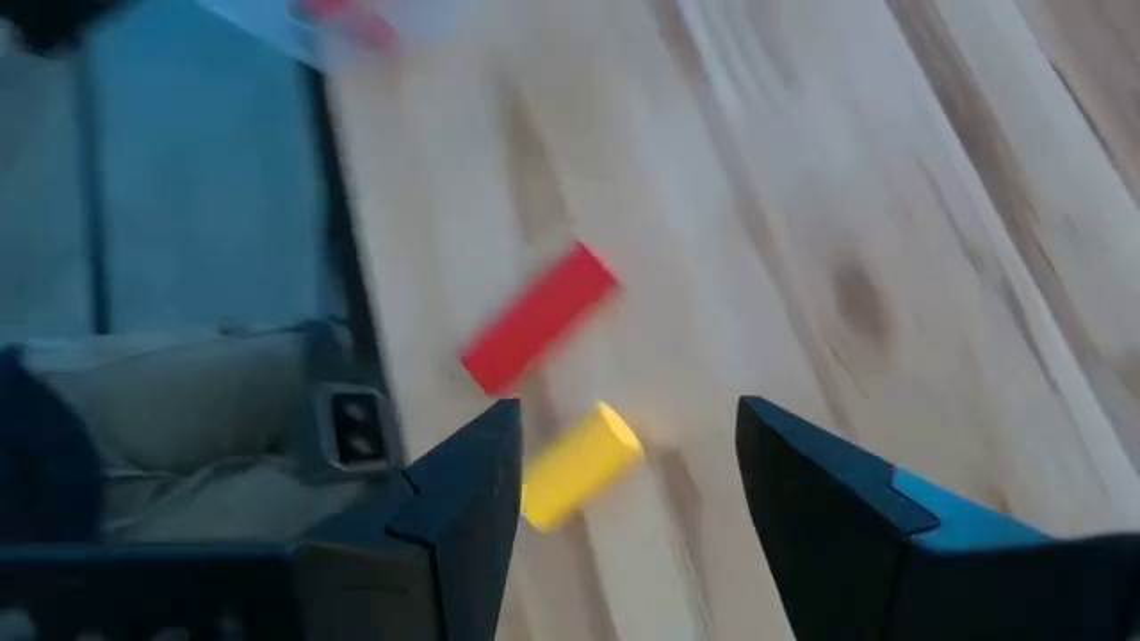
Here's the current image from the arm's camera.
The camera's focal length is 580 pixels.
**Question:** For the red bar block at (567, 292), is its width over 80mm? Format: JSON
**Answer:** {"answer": false}

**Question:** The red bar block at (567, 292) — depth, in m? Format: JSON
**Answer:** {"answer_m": 0.29}

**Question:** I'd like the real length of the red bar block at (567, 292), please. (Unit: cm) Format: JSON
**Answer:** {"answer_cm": 9}

